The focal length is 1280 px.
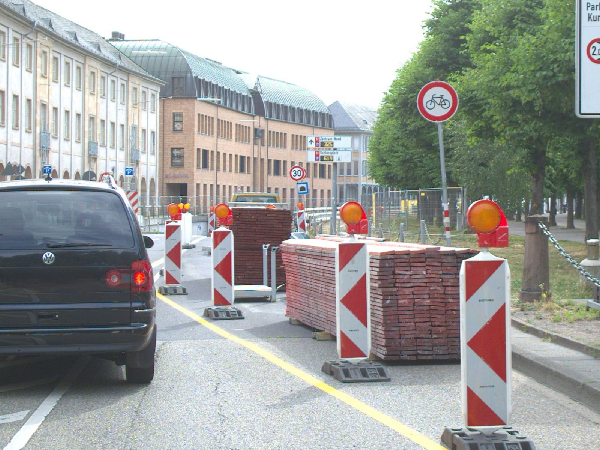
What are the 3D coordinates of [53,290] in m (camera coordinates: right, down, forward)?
(-1.87, 0.50, 9.76)

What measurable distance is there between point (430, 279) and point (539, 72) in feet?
56.2

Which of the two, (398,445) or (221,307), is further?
(221,307)

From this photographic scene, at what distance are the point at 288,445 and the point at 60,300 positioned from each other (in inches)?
95.4

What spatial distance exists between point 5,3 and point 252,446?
70.7m

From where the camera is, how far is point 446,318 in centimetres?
1187

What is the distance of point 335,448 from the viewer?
8.10 metres

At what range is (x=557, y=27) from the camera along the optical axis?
33.3 meters

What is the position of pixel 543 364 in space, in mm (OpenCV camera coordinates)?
(2144, 1219, 11289)

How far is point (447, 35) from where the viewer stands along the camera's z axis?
57810 mm

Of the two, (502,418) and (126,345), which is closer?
(502,418)

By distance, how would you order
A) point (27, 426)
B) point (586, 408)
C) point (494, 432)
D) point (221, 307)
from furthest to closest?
point (221, 307) → point (586, 408) → point (27, 426) → point (494, 432)

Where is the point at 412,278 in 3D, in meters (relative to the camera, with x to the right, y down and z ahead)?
(1.04, 0.50, 11.92)

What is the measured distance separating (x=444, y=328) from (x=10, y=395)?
4.07 meters

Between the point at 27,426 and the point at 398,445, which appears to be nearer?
the point at 398,445

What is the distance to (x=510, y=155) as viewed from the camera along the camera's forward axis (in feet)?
157

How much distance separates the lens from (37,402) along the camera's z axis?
9.98m

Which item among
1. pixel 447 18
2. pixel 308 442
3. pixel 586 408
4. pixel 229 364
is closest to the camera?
pixel 308 442

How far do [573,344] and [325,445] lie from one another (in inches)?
191

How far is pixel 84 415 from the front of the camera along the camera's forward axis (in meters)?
9.40

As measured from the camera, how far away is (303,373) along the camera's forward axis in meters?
11.6

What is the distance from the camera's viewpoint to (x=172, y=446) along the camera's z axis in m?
8.32

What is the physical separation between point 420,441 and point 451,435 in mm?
264
